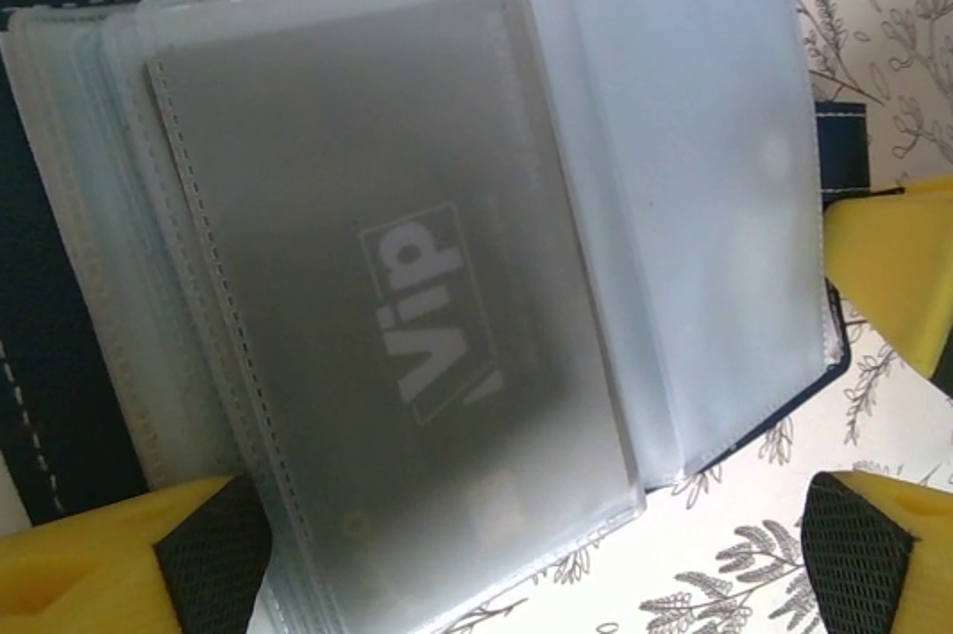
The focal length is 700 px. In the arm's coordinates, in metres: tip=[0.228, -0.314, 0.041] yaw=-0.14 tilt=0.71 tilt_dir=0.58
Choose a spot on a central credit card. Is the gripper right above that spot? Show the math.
Central credit card: at (406, 359)
Where the gripper would land: (479, 478)
Error right in the picture ~ -0.011 m
Error up in the picture ~ 0.020 m
Picture right, in the arm's axes = (cos(yaw), sin(yaw)) = (cos(-0.14), sin(-0.14)) = (0.990, -0.140)
Picture up, in the arm's axes = (-sin(yaw), cos(yaw)) = (0.140, 0.990)
Move = error right * picture right + error up * picture up = -0.011 * (0.990, -0.140) + 0.020 * (0.140, 0.990) = (-0.008, 0.021) m
Target = tip + move = (0.228, -0.314) + (-0.008, 0.021) = (0.220, -0.293) m
Length of the move = sqrt((-0.008)**2 + 0.021**2) = 0.022 m
Lined up (within 0.02 m)? 0.022 >= 0.02, so no
